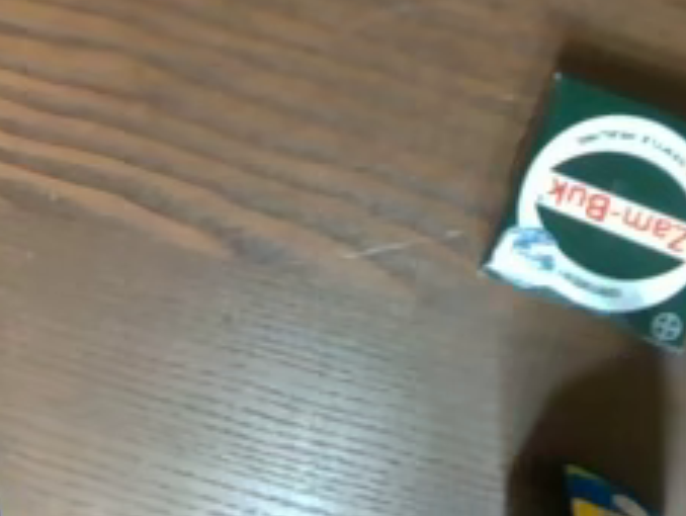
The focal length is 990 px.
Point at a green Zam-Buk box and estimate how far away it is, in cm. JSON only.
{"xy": [629, 192], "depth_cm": 28.1}
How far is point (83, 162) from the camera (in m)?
0.317
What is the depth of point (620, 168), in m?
0.281
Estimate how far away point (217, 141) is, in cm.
31.5
